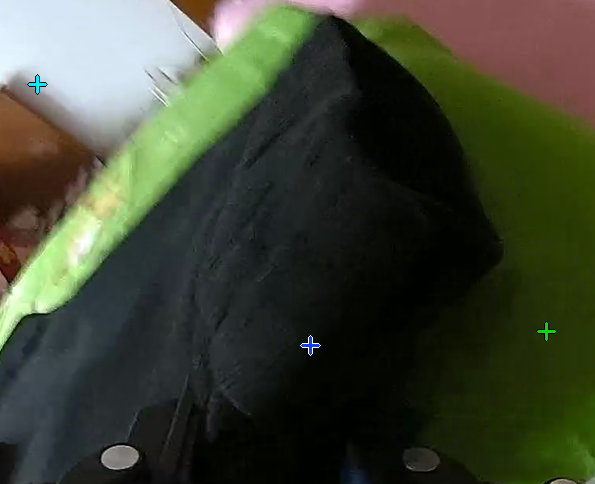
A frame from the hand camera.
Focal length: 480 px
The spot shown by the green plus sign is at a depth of 11.8 centimetres.
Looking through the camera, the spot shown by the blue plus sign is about 9.8 centimetres away.
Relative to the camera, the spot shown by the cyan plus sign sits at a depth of 146.3 centimetres.
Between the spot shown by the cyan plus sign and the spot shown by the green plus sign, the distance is 176.2 centimetres.
